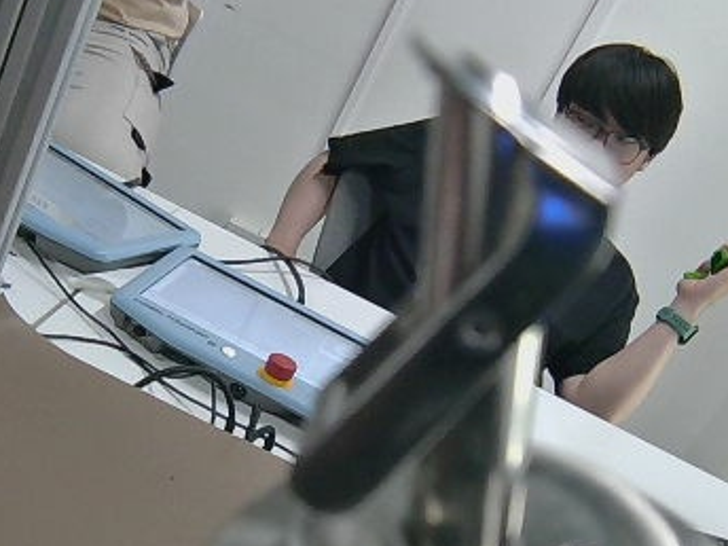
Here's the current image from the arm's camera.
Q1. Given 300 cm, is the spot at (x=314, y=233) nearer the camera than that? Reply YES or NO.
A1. YES

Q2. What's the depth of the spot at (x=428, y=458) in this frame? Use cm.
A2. 15.4

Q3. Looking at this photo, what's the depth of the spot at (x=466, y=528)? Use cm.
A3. 15.2

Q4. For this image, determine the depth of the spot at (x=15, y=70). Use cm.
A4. 54.3

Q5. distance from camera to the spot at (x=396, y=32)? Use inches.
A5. 95.4

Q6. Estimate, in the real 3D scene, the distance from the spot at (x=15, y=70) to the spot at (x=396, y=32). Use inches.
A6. 77.1

